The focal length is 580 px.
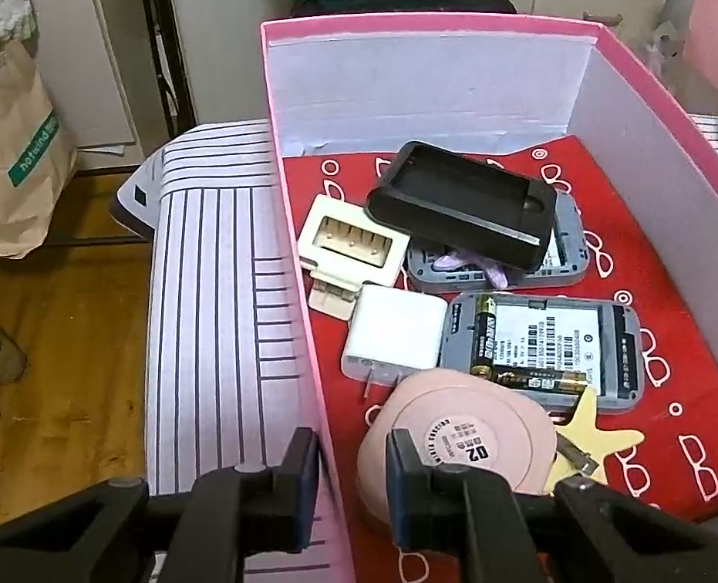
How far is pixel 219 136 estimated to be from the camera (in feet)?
1.251

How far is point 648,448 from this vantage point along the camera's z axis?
231 mm

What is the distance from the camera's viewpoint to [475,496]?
89 mm

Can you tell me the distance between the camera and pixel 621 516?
0.257 ft

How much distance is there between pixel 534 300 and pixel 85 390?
951 mm

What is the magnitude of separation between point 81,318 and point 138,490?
1131 mm

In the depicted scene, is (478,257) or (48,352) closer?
(478,257)

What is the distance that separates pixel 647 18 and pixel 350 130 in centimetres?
113.5

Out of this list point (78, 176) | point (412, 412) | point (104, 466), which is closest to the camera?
point (412, 412)

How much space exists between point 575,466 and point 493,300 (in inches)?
3.63

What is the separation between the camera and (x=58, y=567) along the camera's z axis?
5.9 centimetres

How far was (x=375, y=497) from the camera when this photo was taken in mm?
202

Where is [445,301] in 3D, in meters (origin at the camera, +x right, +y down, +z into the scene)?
(0.041, 0.004, 0.269)

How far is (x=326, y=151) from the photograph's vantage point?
345mm

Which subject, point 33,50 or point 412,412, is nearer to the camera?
point 412,412

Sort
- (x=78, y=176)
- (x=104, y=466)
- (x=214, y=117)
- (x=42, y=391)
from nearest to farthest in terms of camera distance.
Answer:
(x=104, y=466)
(x=42, y=391)
(x=214, y=117)
(x=78, y=176)

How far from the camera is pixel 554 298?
0.910ft

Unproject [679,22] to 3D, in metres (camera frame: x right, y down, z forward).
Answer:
(0.713, -0.603, 1.037)

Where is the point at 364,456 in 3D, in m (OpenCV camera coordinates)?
(0.002, 0.062, 0.212)

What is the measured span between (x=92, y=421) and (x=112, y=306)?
0.255 meters

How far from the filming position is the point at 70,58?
1046 mm

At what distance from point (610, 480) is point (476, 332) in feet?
0.303

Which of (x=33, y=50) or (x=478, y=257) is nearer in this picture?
(x=478, y=257)
